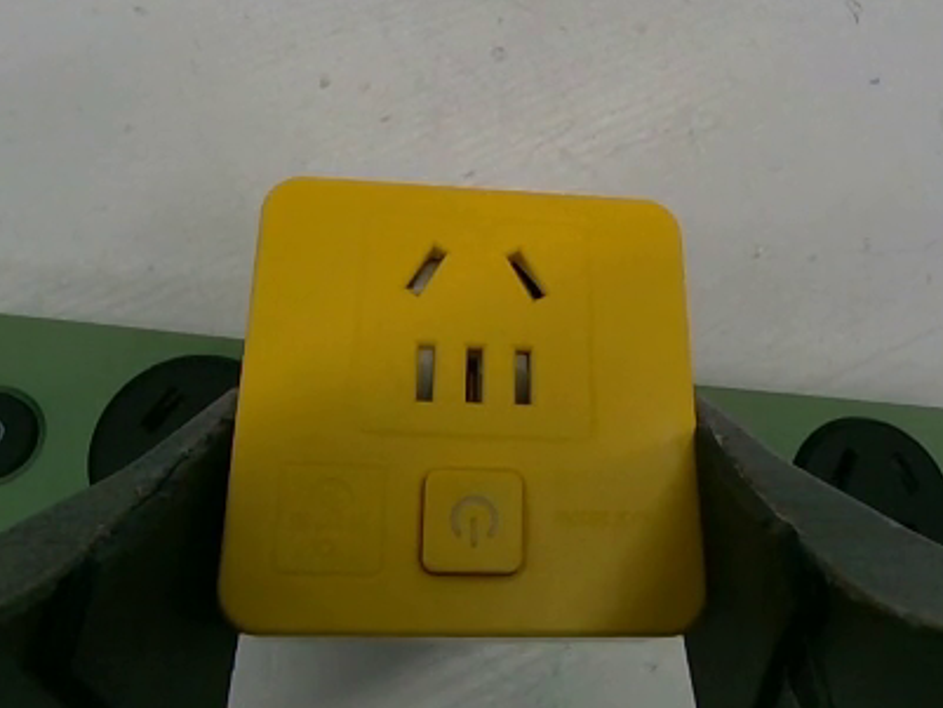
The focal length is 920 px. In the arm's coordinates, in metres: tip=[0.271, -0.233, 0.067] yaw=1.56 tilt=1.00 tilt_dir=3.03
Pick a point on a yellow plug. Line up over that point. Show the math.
Yellow plug: at (464, 459)
Going straight down, the gripper lands at: (472, 401)
Gap right in the picture ≈ -0.005 m
Gap up in the picture ≈ -0.006 m
Picture right, in the arm's axes = (cos(yaw), sin(yaw)) = (cos(1.56), sin(1.56)) = (0.011, 1.000)
Picture up, in the arm's axes = (-sin(yaw), cos(yaw)) = (-1.000, 0.011)
Move = gap right * picture right + gap up * picture up = -0.005 * (0.011, 1.000) + (-0.006) * (-1.000, 0.011) = (0.006, -0.005) m
Goal = tip + move = (0.271, -0.233) + (0.006, -0.005) = (0.277, -0.238) m
Length of the move = sqrt(0.006^2 + (-0.005)^2) = 0.008 m
Already lined up (within 0.02 m)? 0.008 < 0.02, so yes
